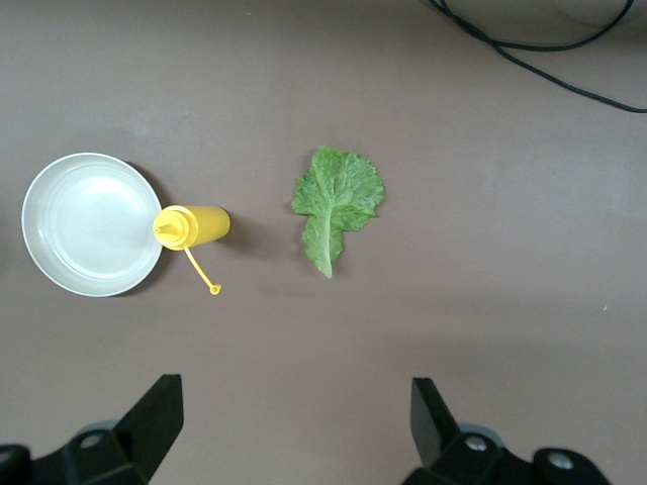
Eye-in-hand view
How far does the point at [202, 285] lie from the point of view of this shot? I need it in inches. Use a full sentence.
In this image, the depth of the point at [202, 285] is roughly 22.2 inches.
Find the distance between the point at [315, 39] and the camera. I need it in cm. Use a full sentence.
In camera coordinates, the point at [315, 39] has a depth of 52.6 centimetres.
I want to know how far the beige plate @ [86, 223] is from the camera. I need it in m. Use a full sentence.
The beige plate @ [86, 223] lies at roughly 0.553 metres from the camera.
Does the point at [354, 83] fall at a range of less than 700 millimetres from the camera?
yes
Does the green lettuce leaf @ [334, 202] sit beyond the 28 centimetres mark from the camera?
yes
